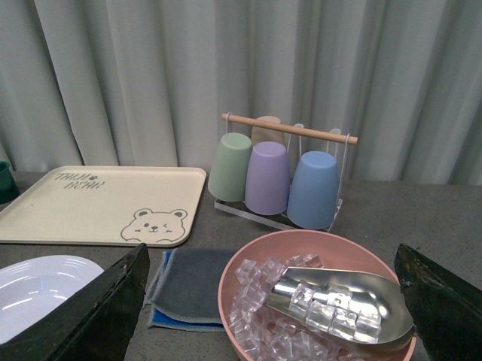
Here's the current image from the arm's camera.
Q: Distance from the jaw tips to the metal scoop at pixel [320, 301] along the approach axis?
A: Something like 5.4 in.
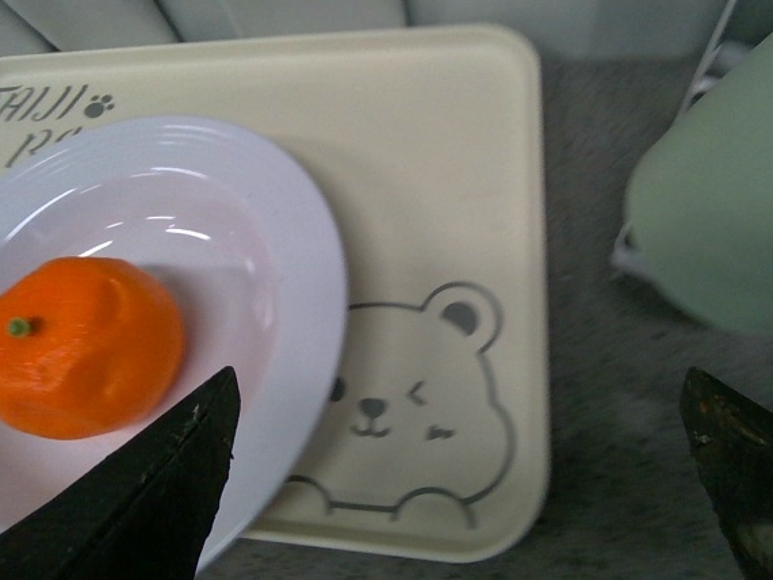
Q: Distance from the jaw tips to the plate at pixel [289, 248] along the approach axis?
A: Something like 5.1 in.
